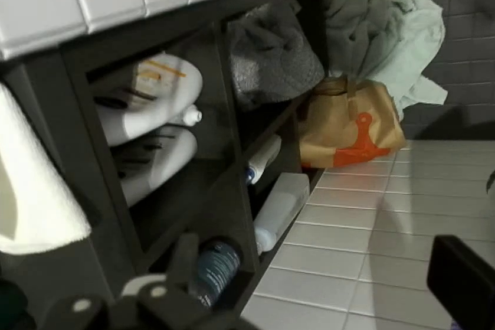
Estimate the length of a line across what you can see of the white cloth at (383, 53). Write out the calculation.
Real span ≈ 25.0 cm
Endpoints: (328, 56), (436, 52)
Apparent span = √((436 − 328)² + (56 − 52)²) = 108 px
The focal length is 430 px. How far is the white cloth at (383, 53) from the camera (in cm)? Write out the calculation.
Distance from the camera = focal length × real span ÷ apparent span = 430 × 25.0 ÷ 108 = 99.5 cm
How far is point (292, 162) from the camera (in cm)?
91.5
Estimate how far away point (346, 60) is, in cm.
100.1
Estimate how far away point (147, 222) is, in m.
0.509
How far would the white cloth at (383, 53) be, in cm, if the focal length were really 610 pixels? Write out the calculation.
Distance from the camera = focal length × real span ÷ apparent span = 610 × 25.0 ÷ 108 = 141.2 cm
